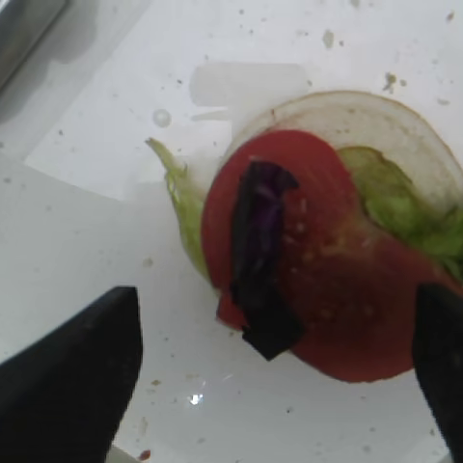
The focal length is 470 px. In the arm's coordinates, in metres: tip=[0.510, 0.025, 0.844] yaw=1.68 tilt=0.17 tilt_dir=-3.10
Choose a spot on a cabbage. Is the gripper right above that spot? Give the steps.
Cabbage: pixel (261, 255)
Where the gripper would land: (277, 290)
Gap right in the picture ~ -0.004 m
Gap up in the picture ~ 0.012 m
Picture right, in the arm's axes = (cos(yaw), sin(yaw)) = (cos(1.68), sin(1.68)) = (-0.109, 0.994)
Picture up, in the arm's axes = (-sin(yaw), cos(yaw)) = (-0.994, -0.109)
Move = gap right * picture right + gap up * picture up = -0.004 * (-0.109, 0.994) + 0.012 * (-0.994, -0.109) = (-0.011, -0.005) m
Target = tip + move = (0.510, 0.025) + (-0.011, -0.005) = (0.499, 0.020) m
Distance to move = sqrt((-0.011)**2 + (-0.005)**2) = 0.012 m
Lined up (within 0.02 m)? 0.012 < 0.02, so yes
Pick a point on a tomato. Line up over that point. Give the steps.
Tomato: pixel (327, 280)
Where the gripper would land: (277, 290)
Gap right in the picture ~ 0.015 m
Gap up in the picture ~ 0.002 m
Picture right, in the arm's axes = (cos(yaw), sin(yaw)) = (cos(1.68), sin(1.68)) = (-0.109, 0.994)
Picture up, in the arm's axes = (-sin(yaw), cos(yaw)) = (-0.994, -0.109)
Move = gap right * picture right + gap up * picture up = 0.015 * (-0.109, 0.994) + 0.002 * (-0.994, -0.109) = (-0.004, 0.015) m
Target = tip + move = (0.510, 0.025) + (-0.004, 0.015) = (0.506, 0.040) m
Distance to move = sqrt((-0.004)**2 + 0.015**2) = 0.016 m
Already lined up (within 0.02 m)? 0.016 < 0.02, so yes
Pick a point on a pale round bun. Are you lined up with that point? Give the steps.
Pale round bun: pixel (404, 145)
Where the gripper would land: (277, 290)
Gap right in the picture ~ 0.041 m
Gap up in the picture ~ 0.042 m
Picture right, in the arm's axes = (cos(yaw), sin(yaw)) = (cos(1.68), sin(1.68)) = (-0.109, 0.994)
Picture up, in the arm's axes = (-sin(yaw), cos(yaw)) = (-0.994, -0.109)
Move = gap right * picture right + gap up * picture up = 0.041 * (-0.109, 0.994) + 0.042 * (-0.994, -0.109) = (-0.046, 0.036) m
Target = tip + move = (0.510, 0.025) + (-0.046, 0.036) = (0.464, 0.061) m
Distance to move = sqrt((-0.046)**2 + 0.036**2) = 0.058 m
Lined up (within 0.02 m)? 0.058 >= 0.02, so no
